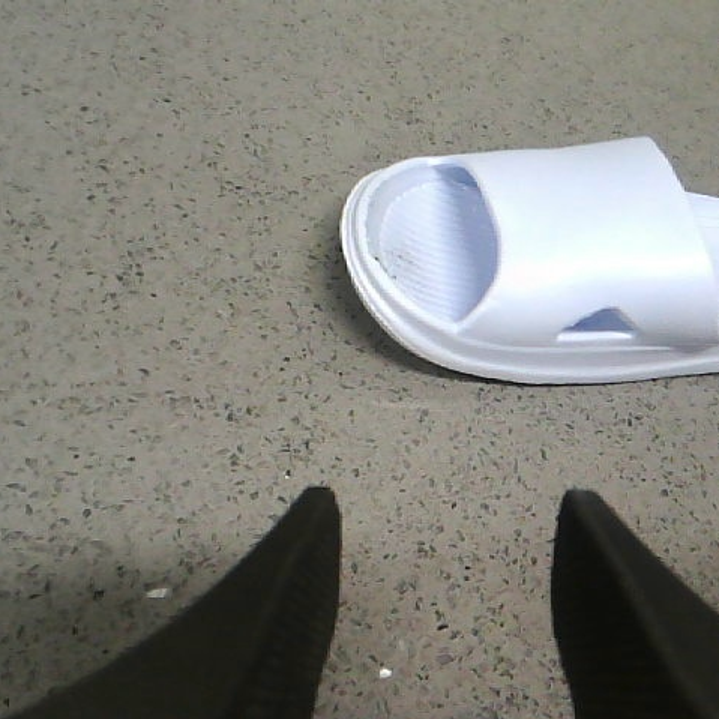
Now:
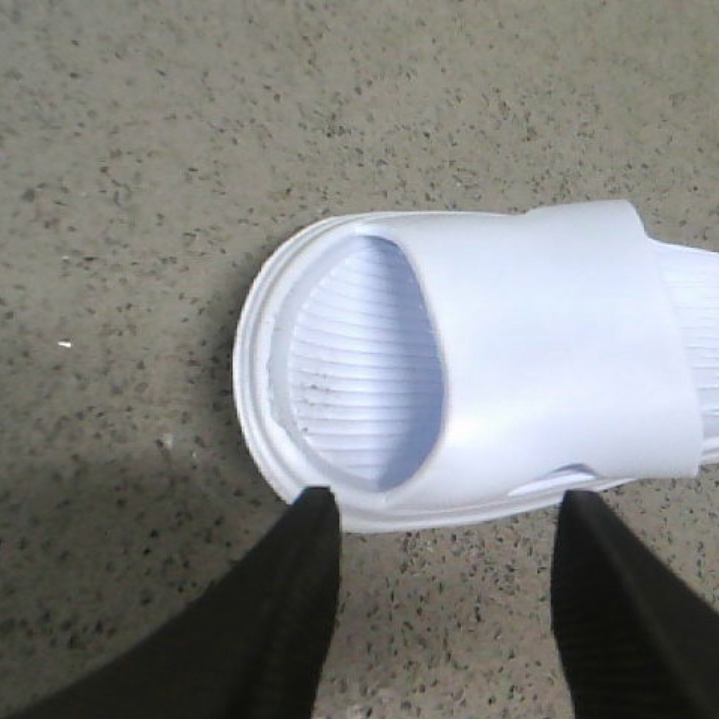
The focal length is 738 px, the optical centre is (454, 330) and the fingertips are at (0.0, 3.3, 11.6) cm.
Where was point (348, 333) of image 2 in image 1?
[425, 231]
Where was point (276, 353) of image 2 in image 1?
[371, 221]
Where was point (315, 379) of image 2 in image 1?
[401, 252]
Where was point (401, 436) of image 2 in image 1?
[468, 291]
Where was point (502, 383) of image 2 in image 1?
[543, 243]
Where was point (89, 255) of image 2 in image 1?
[237, 185]
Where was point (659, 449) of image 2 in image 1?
[685, 303]
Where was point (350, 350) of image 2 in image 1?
[426, 241]
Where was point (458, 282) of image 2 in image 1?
[509, 184]
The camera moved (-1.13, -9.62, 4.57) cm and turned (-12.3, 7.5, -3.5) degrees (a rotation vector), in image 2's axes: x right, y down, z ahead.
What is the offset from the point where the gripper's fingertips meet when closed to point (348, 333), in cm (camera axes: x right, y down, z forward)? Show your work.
Match in image 1: (425, 231)
Lens distortion: small
Corrected for the turn = (425, 231) rotated by (12.3, -7.5, 3.5) degrees = (334, 55)
Shift in y = 55 - 333 = -278 px
Pixels from centre = 55 - 330 = -275 px
Depth = (focal length * move down - pixels from centre * move ahead) / shift = (738 * (-9.62) - (-275) * 4.57) / (-278) = (-7099.56 - (-1256.75)) / (-278) = -5842.81 / (-278) = 21.0 cm
Right of the camera = (x - centre x) * depth / focal length = (348 - 454) * 21.0 / 738 = -3.0 cm
Down from the camera = (y - centre y) * depth / focal length = (333 - 330) * 21.0 / 738 = 0.1 cm
From the fingertips = (right, down, depth) - fingertips = (-3.0, 0.1, 21.0) - (0.0, 3.3, 11.6) = (-3.0, -3.2, 9.4) cm
If I closed now, would that point be between the fingertips? no
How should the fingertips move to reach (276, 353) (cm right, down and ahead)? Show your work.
Match in image 1: (371, 221)
Lens distortion: small
Corrected for the turn = (371, 221) rotated by (12.3, -7.5, 3.5) degrees = (275, 38)
Shift in y = 38 - 353 = -315 px
Pixels from centre = 38 - 330 = -292 px
Depth = (focal length * move down - pixels from centre * move ahead) / shift = (738 * (-9.62) - (-292) * 4.57) / (-315) = (-7099.56 - (-1334.44)) / (-315) = -5765.12 / (-315) = 18.3 cm
Right of the camera = (x - centre x) * depth / focal length = (276 - 454) * 18.3 / 738 = -4.4 cm
Down from the camera = (y - centre y) * depth / focal length = (353 - 330) * 18.3 / 738 = 0.6 cm
From the fingertips = (right, down, depth) - fingertips = (-4.4, 0.6, 18.3) - (0.0, 3.3, 11.6) = (-4.4, -2.7, 6.7) cm
If I closed now, would that point be between the fingertips? no
